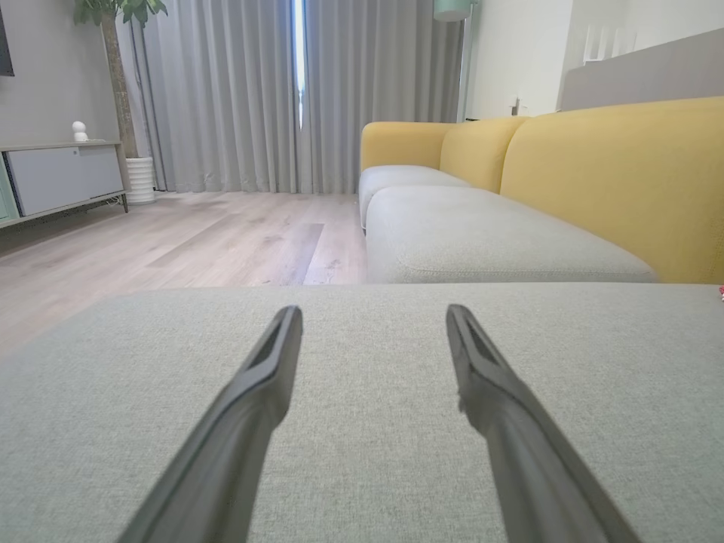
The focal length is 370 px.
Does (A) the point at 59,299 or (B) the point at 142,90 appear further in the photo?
(B) the point at 142,90

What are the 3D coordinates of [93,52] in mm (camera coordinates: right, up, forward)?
(-2032, 1659, 2798)

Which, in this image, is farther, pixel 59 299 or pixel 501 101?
pixel 501 101

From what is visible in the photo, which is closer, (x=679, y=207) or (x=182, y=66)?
(x=679, y=207)

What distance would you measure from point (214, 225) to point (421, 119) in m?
2.249

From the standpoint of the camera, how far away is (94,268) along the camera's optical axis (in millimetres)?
1629

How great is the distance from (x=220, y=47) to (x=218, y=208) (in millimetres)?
1580

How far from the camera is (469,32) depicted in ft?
10.545

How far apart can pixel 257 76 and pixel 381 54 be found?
1145mm

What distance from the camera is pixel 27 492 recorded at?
0.201 m

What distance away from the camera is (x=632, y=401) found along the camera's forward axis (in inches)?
10.31

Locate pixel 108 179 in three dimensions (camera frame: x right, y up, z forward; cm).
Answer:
(-170.7, 62.2, 250.4)

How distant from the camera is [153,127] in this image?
3.546 m

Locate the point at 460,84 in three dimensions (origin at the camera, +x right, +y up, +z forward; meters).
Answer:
(0.915, 1.746, 3.455)

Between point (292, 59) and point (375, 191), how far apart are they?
2340 mm

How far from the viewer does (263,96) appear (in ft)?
11.451

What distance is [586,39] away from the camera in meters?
1.661

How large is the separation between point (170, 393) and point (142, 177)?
3.234 metres

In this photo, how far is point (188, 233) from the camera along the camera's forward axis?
86.62 inches

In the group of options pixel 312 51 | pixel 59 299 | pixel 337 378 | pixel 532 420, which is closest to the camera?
pixel 532 420

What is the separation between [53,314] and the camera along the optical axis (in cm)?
121.6

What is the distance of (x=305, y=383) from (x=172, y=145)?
3980mm

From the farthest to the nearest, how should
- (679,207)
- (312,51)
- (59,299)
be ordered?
(312,51)
(59,299)
(679,207)
